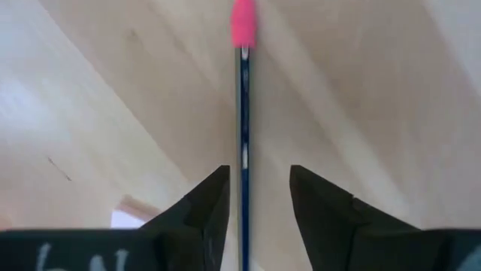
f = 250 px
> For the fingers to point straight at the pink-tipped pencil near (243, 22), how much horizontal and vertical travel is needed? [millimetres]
left 9 mm and up 65 mm
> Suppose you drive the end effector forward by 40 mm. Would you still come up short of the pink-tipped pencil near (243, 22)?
no
